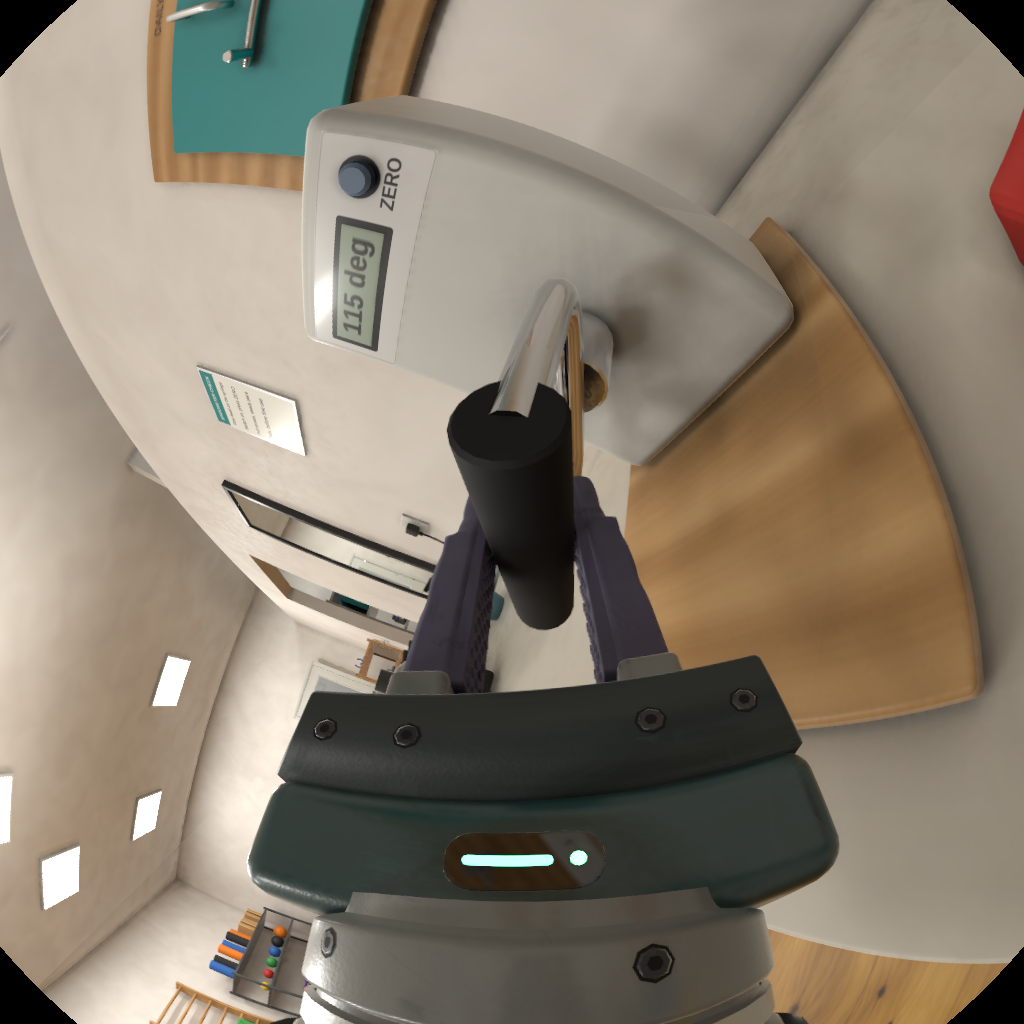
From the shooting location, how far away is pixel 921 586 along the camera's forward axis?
0.228 ft

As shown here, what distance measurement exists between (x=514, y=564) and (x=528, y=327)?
68 mm

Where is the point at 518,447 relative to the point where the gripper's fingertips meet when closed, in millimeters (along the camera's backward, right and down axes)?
(87, -7, -8)

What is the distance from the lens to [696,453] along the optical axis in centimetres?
21.7

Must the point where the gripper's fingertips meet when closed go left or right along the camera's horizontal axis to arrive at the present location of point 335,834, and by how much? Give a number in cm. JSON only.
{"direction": "left", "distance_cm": 3.2}

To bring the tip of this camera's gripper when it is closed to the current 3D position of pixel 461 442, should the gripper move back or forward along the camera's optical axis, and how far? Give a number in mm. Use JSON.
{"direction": "back", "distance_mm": 84}

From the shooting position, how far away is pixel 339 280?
0.614ft

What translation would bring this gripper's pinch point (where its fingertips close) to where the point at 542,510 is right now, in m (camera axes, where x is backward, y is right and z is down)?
(0.073, -0.001, 0.005)

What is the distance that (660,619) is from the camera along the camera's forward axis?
196 mm

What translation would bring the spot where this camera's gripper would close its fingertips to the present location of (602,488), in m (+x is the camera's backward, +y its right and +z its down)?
(-0.235, 0.084, -0.019)

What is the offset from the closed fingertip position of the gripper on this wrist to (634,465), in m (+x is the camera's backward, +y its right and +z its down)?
(-0.130, 0.085, -0.031)

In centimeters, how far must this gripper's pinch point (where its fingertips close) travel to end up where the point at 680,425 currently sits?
12.2

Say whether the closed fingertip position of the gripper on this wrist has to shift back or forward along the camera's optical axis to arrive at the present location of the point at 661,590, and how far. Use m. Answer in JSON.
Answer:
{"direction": "forward", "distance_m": 0.037}

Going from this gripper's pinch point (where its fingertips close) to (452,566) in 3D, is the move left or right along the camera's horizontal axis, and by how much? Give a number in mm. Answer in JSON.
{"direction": "left", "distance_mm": 25}

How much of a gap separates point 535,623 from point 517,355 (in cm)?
11.5

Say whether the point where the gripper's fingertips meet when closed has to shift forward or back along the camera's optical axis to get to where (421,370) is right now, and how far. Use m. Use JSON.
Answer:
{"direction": "forward", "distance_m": 0.072}

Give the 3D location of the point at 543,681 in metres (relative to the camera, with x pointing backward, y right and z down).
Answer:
(-0.359, 0.030, 0.160)

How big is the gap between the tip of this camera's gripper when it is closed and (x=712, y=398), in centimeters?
12.7

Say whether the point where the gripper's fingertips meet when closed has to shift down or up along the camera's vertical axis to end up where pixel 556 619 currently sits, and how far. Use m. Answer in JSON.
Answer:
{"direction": "down", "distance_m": 0.051}

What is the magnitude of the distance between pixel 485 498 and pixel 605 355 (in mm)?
116
